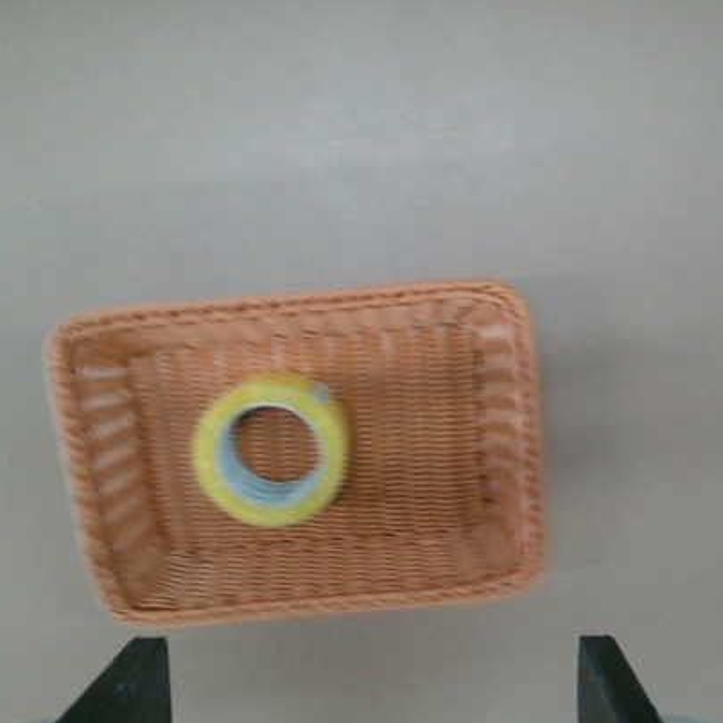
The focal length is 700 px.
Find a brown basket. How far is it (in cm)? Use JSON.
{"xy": [436, 521], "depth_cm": 56.8}
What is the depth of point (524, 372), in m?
0.489
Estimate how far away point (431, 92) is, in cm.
51.6
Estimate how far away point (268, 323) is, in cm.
50.7
